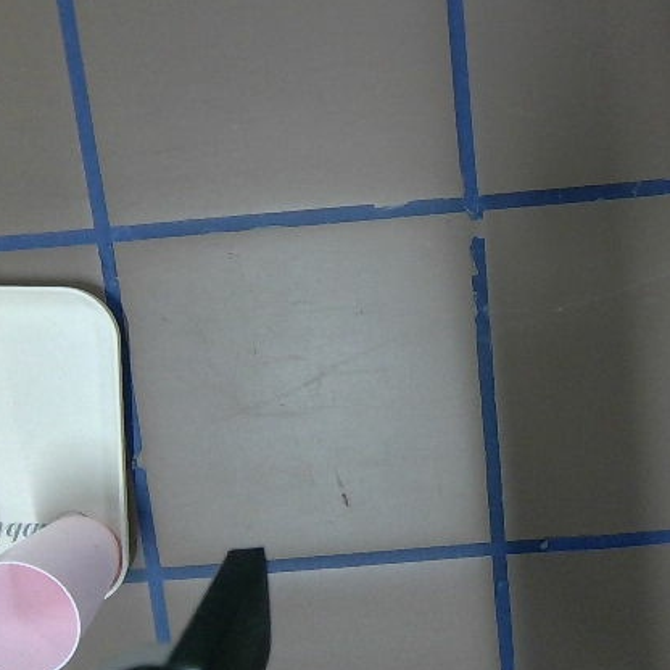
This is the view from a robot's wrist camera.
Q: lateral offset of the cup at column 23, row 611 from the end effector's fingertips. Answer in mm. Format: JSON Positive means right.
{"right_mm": -265}
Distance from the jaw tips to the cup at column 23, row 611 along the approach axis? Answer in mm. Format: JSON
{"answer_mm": 274}
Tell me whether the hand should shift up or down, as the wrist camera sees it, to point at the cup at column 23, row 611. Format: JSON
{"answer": "down"}
